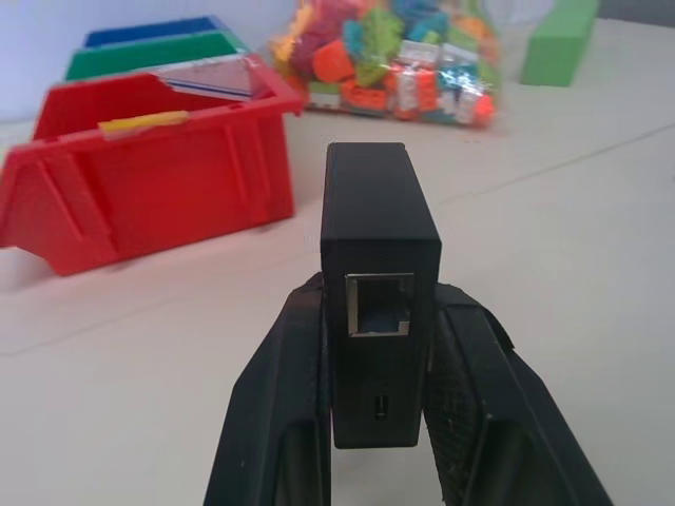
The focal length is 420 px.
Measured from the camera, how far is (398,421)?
8.5 cm

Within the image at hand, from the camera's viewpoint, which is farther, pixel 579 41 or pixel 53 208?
pixel 579 41

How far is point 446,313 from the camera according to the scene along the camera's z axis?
0.074 metres

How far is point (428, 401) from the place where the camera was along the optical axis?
81 millimetres

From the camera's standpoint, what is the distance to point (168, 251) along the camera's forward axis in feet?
0.874

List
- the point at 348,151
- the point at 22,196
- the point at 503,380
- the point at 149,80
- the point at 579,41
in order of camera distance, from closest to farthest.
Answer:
the point at 503,380 → the point at 348,151 → the point at 22,196 → the point at 149,80 → the point at 579,41

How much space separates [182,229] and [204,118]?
0.241 feet

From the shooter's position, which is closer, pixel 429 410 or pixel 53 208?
pixel 429 410

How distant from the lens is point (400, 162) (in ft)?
0.309

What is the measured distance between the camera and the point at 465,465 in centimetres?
6.3

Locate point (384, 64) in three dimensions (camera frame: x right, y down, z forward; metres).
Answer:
(0.042, -0.172, 0.374)

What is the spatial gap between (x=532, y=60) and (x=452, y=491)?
0.483 m

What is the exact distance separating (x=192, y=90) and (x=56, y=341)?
0.214 metres

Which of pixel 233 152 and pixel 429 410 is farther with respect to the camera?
pixel 233 152

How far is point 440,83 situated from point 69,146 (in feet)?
0.951

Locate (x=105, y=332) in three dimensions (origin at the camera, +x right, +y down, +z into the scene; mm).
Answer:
(-120, 40, 214)

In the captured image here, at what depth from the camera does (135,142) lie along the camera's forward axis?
22.2 cm

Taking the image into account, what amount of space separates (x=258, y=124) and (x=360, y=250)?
20.0cm

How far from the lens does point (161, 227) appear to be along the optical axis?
256mm

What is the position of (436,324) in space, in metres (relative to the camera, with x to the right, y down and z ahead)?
(0.018, 0.013, 0.075)

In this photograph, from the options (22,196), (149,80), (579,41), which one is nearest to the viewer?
(22,196)

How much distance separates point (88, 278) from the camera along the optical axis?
0.249 meters

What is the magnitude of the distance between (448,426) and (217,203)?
22.0cm
